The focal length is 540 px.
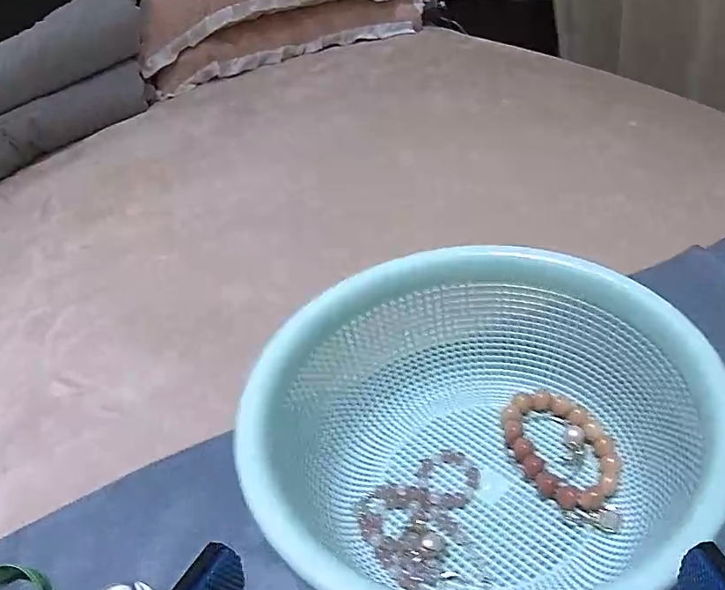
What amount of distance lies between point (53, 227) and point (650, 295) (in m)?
0.708

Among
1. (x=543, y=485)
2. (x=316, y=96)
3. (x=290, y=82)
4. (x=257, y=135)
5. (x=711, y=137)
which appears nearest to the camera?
(x=543, y=485)

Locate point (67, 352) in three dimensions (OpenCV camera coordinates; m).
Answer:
(-0.251, 0.036, 0.405)

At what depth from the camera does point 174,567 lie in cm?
23.8

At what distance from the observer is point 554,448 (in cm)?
25.9

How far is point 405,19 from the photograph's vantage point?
122.8cm

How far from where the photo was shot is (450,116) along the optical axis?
673 millimetres

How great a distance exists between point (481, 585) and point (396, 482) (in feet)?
0.235

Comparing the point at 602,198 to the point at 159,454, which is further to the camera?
the point at 602,198

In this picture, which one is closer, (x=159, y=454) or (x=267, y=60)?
(x=159, y=454)

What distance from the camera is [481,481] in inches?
9.91

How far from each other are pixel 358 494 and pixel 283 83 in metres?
0.900

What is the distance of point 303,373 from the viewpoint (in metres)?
0.251

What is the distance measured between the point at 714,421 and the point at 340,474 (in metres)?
0.181

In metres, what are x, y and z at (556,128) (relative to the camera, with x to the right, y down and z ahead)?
(0.225, -0.211, 0.607)

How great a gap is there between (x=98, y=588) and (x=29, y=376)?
229mm

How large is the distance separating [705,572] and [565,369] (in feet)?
0.683

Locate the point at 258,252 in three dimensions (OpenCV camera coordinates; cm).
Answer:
(-9.1, -3.9, 46.4)

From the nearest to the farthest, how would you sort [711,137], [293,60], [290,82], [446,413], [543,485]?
[543,485], [446,413], [711,137], [290,82], [293,60]

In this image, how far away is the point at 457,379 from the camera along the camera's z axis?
0.300 metres

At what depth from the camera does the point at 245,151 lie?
2.263 feet

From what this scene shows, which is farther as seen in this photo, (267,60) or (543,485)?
(267,60)

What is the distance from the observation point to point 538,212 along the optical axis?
17.55 inches
